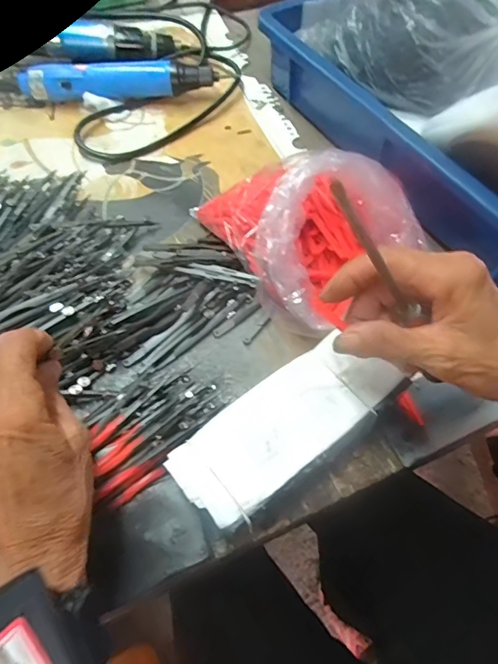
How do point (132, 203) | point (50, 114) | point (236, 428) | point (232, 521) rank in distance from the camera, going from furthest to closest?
point (50, 114) > point (132, 203) > point (236, 428) > point (232, 521)

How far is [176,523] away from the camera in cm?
29.5

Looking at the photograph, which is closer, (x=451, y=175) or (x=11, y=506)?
(x=11, y=506)

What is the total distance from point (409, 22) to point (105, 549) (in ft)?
1.494

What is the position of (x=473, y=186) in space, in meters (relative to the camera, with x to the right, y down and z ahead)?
(0.169, -0.110, 0.355)

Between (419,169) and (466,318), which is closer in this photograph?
(466,318)

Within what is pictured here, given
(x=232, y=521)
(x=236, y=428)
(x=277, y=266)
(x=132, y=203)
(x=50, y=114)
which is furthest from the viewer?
(x=50, y=114)

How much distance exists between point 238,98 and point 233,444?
401 millimetres

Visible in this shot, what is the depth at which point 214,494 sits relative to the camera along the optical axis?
271 mm

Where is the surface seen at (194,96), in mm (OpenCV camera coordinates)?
(-61, -264, 527)

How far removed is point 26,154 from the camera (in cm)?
47.7

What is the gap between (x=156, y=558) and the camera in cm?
28.4

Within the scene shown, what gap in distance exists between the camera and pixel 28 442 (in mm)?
217

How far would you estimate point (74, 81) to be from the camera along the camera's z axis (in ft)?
1.603

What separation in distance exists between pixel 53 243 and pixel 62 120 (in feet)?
0.676

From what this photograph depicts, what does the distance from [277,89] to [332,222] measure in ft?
0.796

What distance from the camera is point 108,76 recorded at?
497 millimetres

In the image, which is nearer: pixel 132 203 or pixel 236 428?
pixel 236 428

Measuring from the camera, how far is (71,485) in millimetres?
229

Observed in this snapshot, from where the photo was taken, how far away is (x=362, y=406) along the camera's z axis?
0.984 feet

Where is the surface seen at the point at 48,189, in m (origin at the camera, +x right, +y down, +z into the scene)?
(-0.182, -0.129, 0.427)

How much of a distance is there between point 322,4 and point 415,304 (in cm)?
42.3

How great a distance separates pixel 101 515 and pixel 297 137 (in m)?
0.407
